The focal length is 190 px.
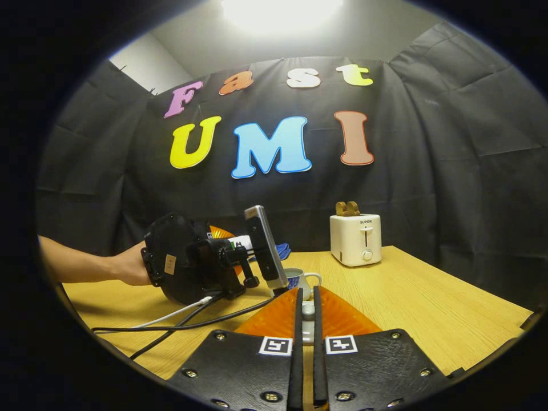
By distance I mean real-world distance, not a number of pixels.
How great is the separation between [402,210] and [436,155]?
0.309 meters

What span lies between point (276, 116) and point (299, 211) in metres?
0.518

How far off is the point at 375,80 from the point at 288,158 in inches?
30.01

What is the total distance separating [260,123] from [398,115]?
2.178ft

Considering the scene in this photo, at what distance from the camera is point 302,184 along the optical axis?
72.5cm

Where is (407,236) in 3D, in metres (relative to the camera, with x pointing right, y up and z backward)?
(0.527, -0.138, -0.575)

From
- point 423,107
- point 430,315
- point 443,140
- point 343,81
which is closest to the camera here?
point 430,315

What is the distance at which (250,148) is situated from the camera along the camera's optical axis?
77.5cm

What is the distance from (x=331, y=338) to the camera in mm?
59

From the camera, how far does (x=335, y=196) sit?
0.704 m

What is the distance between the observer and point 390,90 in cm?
62.4

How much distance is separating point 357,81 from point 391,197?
2.484 ft

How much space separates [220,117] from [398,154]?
88.9 centimetres

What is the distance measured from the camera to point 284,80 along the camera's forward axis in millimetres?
807

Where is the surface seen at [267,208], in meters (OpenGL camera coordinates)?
(-0.028, -0.012, -0.758)

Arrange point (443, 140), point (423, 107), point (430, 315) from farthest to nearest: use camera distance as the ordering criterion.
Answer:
point (423, 107) → point (443, 140) → point (430, 315)

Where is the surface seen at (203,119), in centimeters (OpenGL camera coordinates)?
(-41.3, 53.7, -85.9)

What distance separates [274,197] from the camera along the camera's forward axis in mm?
749

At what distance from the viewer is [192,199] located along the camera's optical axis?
82.3cm

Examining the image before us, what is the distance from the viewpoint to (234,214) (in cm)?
79.1

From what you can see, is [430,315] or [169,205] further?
[169,205]

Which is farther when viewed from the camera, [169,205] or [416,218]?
[169,205]
